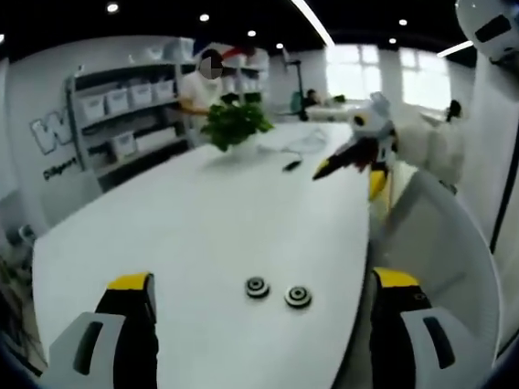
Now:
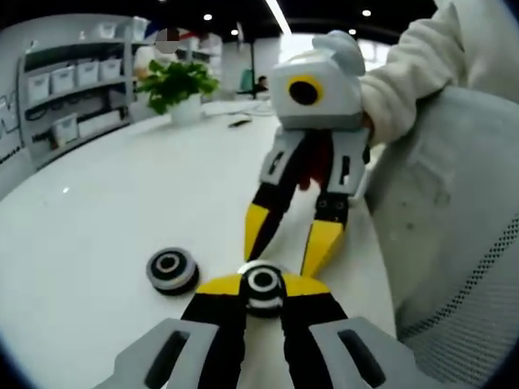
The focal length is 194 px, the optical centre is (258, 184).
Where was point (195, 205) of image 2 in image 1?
[265, 249]
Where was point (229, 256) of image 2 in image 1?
[283, 280]
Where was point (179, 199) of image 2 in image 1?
[254, 243]
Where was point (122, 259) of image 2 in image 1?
[225, 280]
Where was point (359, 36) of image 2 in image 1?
[400, 44]
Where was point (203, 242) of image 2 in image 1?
[270, 272]
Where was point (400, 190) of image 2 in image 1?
[389, 247]
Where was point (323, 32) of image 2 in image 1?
[364, 42]
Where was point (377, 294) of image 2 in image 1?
[350, 307]
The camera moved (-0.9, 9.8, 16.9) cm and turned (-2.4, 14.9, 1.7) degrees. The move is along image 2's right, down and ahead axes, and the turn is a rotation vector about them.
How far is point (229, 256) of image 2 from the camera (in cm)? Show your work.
In image 1: (283, 280)
Lens distortion: too large to triangulate
Depth by eye ≈ 16.4 cm
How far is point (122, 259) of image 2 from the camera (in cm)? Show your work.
In image 1: (225, 280)
Lens distortion: too large to triangulate
Depth by eye ≈ 14.9 cm
